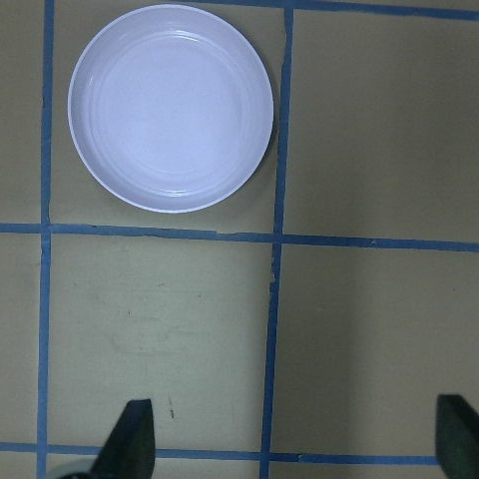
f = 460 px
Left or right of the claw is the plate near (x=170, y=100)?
The plate near (x=170, y=100)? left.
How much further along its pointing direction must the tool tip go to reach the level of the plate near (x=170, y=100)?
33.1 centimetres forward.
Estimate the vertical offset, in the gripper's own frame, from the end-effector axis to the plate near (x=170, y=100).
Shift 16.5 centimetres up to line up.
